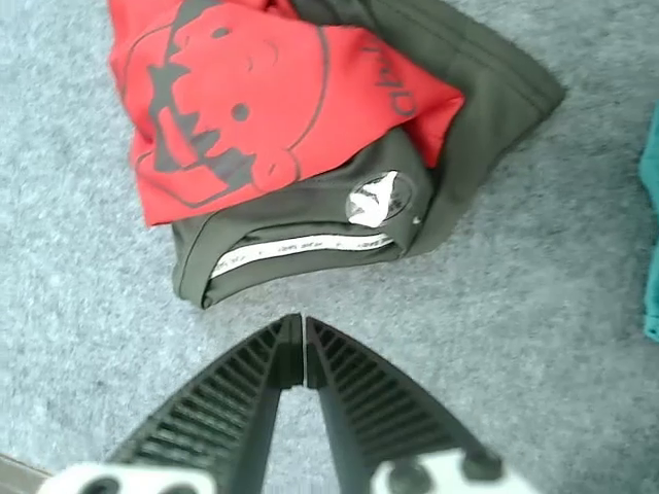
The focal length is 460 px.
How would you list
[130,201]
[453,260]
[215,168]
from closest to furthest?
[215,168]
[453,260]
[130,201]

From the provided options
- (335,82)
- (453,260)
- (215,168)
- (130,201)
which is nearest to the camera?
(335,82)

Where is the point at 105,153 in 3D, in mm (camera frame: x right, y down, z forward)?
(-148, -63, 311)

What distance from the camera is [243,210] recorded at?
0.247m

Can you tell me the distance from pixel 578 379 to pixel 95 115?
33.6 cm

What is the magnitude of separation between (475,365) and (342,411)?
191mm

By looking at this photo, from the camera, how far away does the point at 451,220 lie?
0.834 feet

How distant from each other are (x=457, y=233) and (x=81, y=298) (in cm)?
25.2

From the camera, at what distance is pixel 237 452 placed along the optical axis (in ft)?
0.266

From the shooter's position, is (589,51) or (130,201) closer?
(589,51)

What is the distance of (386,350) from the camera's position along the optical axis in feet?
0.902

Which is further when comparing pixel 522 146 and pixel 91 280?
pixel 91 280

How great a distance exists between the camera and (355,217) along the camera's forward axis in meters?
0.240

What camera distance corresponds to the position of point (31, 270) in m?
0.328

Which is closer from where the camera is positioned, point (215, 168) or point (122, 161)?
point (215, 168)

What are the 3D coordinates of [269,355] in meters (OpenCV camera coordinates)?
(-0.014, 0.026, 0.113)

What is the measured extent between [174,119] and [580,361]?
9.74 inches

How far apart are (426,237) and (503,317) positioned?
0.203ft

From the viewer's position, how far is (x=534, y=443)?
257mm

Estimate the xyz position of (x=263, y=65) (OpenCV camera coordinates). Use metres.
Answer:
(-0.030, -0.086, 0.218)

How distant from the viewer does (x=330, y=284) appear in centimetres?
28.1

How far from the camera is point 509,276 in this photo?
0.258m

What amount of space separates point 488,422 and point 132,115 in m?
0.262
